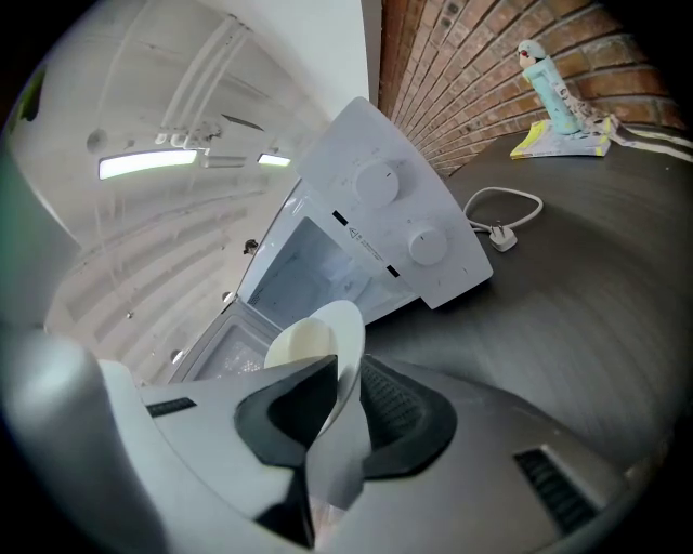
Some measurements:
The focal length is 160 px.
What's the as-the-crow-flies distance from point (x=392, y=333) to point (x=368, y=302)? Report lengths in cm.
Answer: 7.6 centimeters.
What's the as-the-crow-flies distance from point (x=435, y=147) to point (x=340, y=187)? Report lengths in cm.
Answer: 139.6 centimeters.
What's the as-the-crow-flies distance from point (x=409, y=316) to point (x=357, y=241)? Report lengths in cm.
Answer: 15.1 centimeters.
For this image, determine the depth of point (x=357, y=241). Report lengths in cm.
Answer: 21.3 centimeters.
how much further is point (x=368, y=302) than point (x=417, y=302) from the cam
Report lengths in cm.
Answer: 4.4 centimeters.
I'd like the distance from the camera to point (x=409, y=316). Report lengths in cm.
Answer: 25.7 centimeters.
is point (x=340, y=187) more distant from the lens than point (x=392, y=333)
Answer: No.
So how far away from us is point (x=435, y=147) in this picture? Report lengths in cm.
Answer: 98.1 centimeters.
